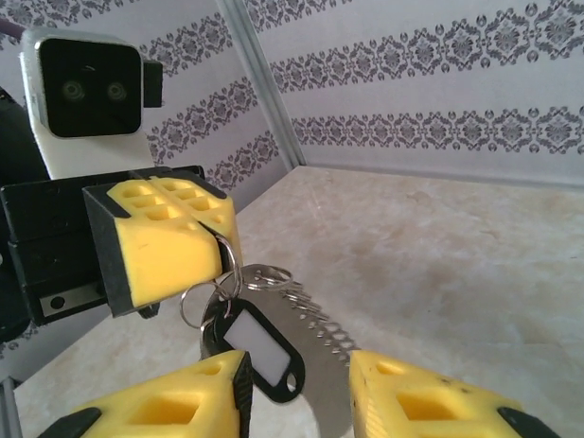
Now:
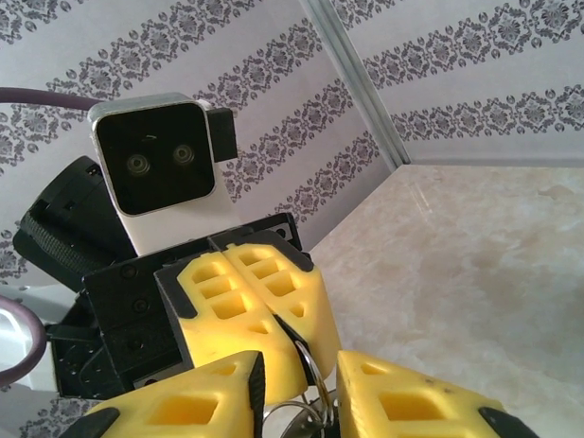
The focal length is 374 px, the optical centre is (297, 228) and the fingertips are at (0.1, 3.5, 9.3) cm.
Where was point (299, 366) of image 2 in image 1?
[217, 253]
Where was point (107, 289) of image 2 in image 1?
[26, 203]
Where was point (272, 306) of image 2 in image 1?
[195, 215]
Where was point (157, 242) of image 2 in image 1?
[74, 171]
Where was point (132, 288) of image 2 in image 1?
[51, 205]
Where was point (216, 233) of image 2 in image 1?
[135, 168]
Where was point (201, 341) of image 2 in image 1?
[134, 234]
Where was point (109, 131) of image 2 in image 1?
[50, 53]
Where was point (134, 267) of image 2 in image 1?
[56, 186]
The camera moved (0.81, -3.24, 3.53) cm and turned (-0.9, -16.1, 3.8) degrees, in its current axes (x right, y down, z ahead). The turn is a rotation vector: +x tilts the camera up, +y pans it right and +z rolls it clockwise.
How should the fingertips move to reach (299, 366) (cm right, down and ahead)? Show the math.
Same point in image 1: (217, 253)
Lens distortion: small
Corrected for the turn = (217, 253) rotated by (0.9, 16.1, -3.8) degrees = (325, 248)
Parallax in y = 248 − 366 = -118 px
Pixels from centre = 248 − 228 = 20 px
Depth = (focal length × move down − pixels from centre × move ahead) / parallax = (374 × (-3.24) − 20 × 3.53) / (-118) = (-1211.76 − 70.6) / (-118) = -1282.36 / (-118) = 10.9 cm
Right of the camera = (x − centre x) × depth / focal length = (299 − 297) × 10.9 / 374 = 0.1 cm
Down from the camera = (y − centre y) × depth / focal length = (366 − 228) × 10.9 / 374 = 4.0 cm
Offset = (right, down, depth) − fingertips = (0.1, 4.0, 10.9) − (0.1, 3.5, 9.3) = (0.0, 0.5, 1.6) cm
Between the fingers? maybe
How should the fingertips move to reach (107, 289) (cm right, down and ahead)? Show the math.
Same point in image 1: (26, 203)
Lens distortion: small
Corrected for the turn = (26, 203) rotated by (0.9, 16.1, -3.8) degrees = (161, 213)
Parallax in y = 213 − 289 = -76 px
Pixels from centre = 213 − 228 = -15 px
Depth = (focal length × move down − pixels from centre × move ahead) / parallax = (374 × (-3.24) − (-15) × 3.53) / (-76) = (-1211.76 − (-52.95)) / (-76) = -1158.81 / (-76) = 15.2 cm
Right of the camera ≈ -7.8 cm
Down from the camera ≈ 2.6 cm
Offset = (right, down, depth) − fingertips = (-7.8, 2.6, 15.2) − (0.1, 3.5, 9.3) = (-7.9, -0.9, 5.9) cm
Between the fingers? no
